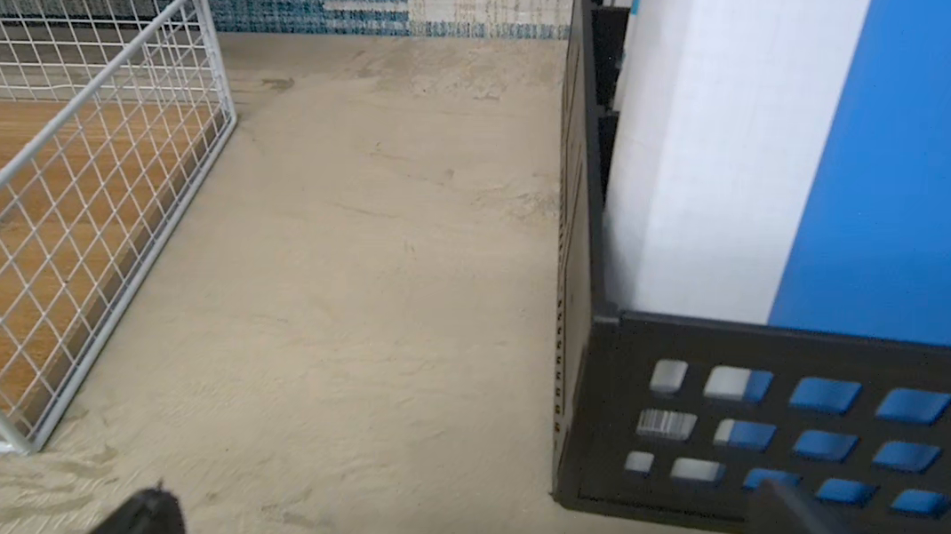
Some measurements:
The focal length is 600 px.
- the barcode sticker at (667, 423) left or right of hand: right
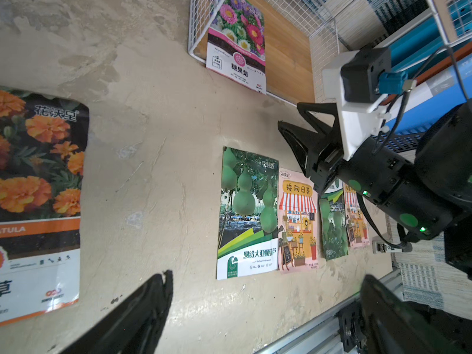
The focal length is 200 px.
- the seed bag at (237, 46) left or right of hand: left
